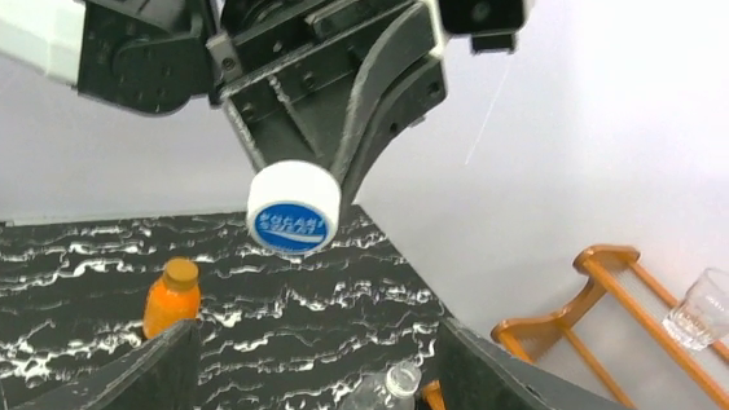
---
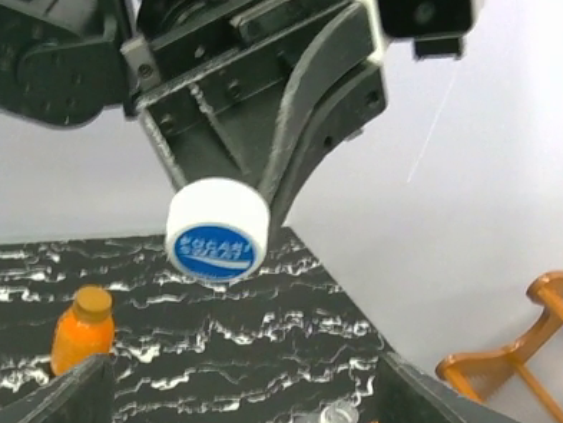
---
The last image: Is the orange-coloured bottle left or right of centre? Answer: Left.
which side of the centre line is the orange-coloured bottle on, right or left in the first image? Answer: Left.
